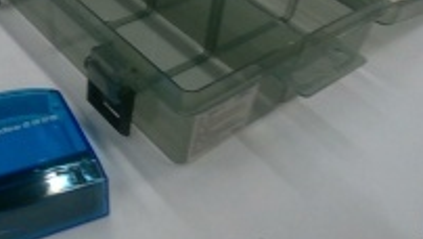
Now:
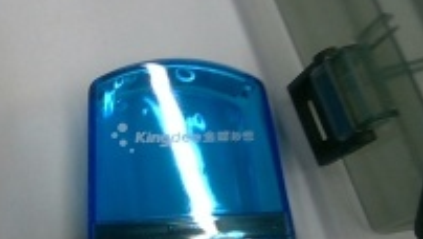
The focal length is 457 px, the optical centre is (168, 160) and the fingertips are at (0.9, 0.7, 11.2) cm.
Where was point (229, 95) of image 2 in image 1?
[36, 102]
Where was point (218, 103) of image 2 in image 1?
[29, 107]
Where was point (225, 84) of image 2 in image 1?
[32, 97]
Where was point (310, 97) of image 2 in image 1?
[101, 97]
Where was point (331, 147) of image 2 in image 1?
[122, 117]
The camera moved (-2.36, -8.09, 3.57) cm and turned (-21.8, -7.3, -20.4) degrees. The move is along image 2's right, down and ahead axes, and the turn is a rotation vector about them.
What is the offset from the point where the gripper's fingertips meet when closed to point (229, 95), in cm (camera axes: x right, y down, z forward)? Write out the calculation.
In image 1: (36, 102)
Lens distortion: small
With the camera's turn undone = (36, 102) rotated by (21.8, 7.3, 20.4) degrees = (147, -126)
Parallax in y = -126 - 95 = -221 px
Pixels from centre = -126 - 160 = -286 px
Depth = (focal length * move down - pixels from centre * move ahead) / parallax = (457 * (-8.09) - (-286) * 3.57) / (-221) = (-3697.13 - (-1021.02)) / (-221) = -2676.11 / (-221) = 12.1 cm
Right of the camera = (x - centre x) * depth / focal length = (229 - 168) * 12.1 / 457 = 1.6 cm
Down from the camera = (y - centre y) * depth / focal length = (95 - 160) * 12.1 / 457 = -1.7 cm
From the fingertips = (right, down, depth) - fingertips = (1.6, -1.7, 12.1) - (0.9, 0.7, 11.2) = (0.7, -2.4, 0.9) cm
If I closed now, would that point be between the fingertips? no
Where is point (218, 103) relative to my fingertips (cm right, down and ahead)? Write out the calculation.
In image 1: (29, 107)
Lens distortion: small
With the camera's turn undone = (29, 107) rotated by (21.8, 7.3, 20.4) degrees = (138, -122)
Parallax in y = -122 - 103 = -225 px
Pixels from centre = -122 - 160 = -282 px
Depth = (focal length * move down - pixels from centre * move ahead) / parallax = (457 * (-8.09) - (-282) * 3.57) / (-225) = (-3697.13 - (-1006.74)) / (-225) = -2690.39 / (-225) = 12.0 cm
Right of the camera = (x - centre x) * depth / focal length = (218 - 168) * 12.0 / 457 = 1.3 cm
Down from the camera = (y - centre y) * depth / focal length = (103 - 160) * 12.0 / 457 = -1.5 cm
From the fingertips = (right, down, depth) - fingertips = (1.3, -1.5, 12.0) - (0.9, 0.7, 11.2) = (0.4, -2.2, 0.8) cm
If I closed now, would that point be between the fingertips? no
